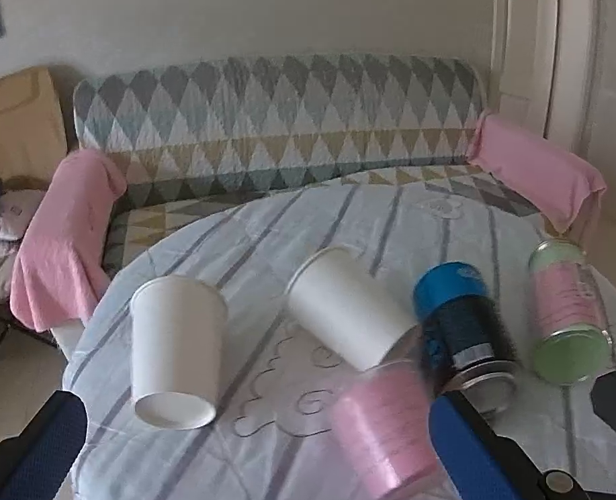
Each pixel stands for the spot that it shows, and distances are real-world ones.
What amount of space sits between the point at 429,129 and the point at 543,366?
1437 mm

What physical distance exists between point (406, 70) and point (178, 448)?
160.2cm

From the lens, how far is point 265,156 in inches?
54.97

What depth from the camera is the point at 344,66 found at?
4.747 ft

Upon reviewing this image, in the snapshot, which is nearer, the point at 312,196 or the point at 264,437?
the point at 264,437

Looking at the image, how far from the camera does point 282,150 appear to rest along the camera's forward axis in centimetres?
141.0

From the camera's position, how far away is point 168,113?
125.4 centimetres

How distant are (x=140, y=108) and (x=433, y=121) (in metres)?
1.103

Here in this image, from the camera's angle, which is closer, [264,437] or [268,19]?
[264,437]

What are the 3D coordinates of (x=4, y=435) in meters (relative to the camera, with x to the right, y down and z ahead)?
(-0.916, 0.567, 0.919)

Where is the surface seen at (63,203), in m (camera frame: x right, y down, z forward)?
(-0.586, -0.121, 0.874)

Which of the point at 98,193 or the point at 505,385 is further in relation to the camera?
the point at 98,193

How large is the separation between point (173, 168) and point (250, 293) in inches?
41.57

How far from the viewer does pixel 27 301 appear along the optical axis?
75.6 cm

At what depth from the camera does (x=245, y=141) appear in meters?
1.361

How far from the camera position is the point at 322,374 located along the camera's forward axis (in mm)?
300

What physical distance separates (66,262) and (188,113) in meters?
0.713

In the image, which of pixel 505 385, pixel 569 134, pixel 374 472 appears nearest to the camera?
pixel 374 472

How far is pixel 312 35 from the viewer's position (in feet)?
4.809

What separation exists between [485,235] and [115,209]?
1.154 m

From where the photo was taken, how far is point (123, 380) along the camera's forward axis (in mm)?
284

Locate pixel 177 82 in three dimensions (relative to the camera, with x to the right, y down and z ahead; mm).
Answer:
(-425, -576, 1274)

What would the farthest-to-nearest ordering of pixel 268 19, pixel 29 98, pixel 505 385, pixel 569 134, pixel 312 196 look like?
pixel 569 134, pixel 268 19, pixel 29 98, pixel 312 196, pixel 505 385
